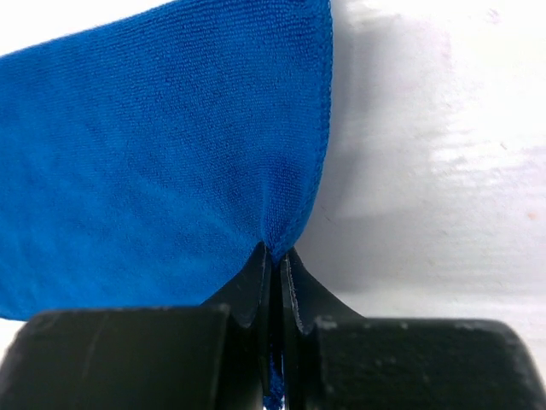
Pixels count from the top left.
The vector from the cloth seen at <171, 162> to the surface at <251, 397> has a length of 4.3 in.
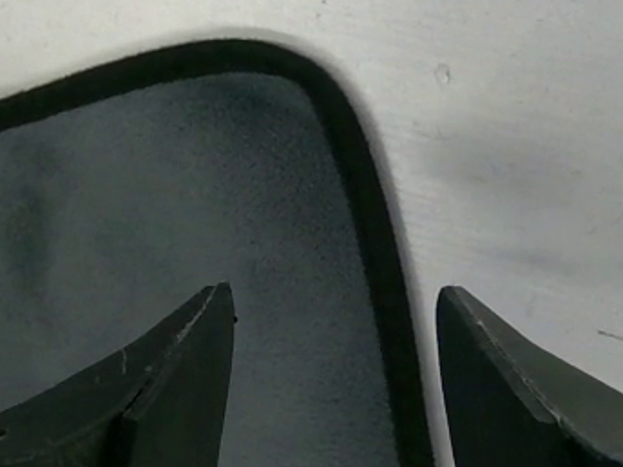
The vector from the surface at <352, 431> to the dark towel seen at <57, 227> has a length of 5.0 in.
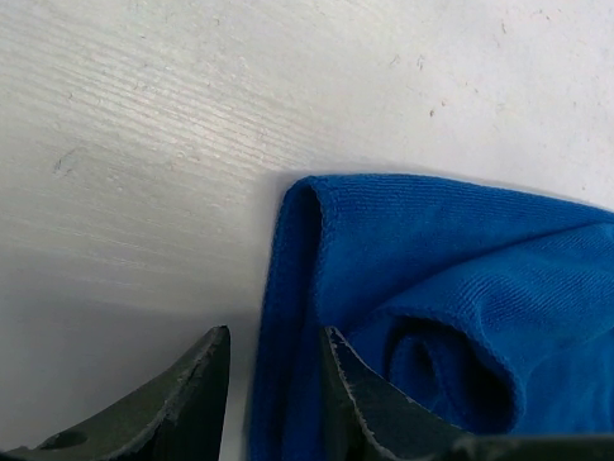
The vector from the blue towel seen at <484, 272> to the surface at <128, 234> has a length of 4.5 in.
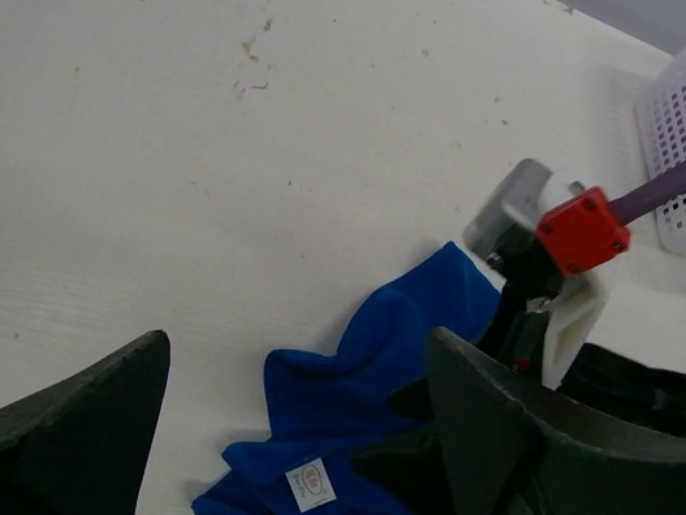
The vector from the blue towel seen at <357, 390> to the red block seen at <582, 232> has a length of 10.4 in.
